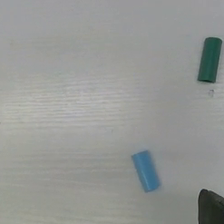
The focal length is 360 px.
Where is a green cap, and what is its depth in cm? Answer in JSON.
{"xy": [210, 58], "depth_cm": 25.3}
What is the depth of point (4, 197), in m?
0.308
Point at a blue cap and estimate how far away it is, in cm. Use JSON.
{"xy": [147, 170], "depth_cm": 27.1}
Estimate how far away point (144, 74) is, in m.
0.272
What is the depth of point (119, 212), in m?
0.284
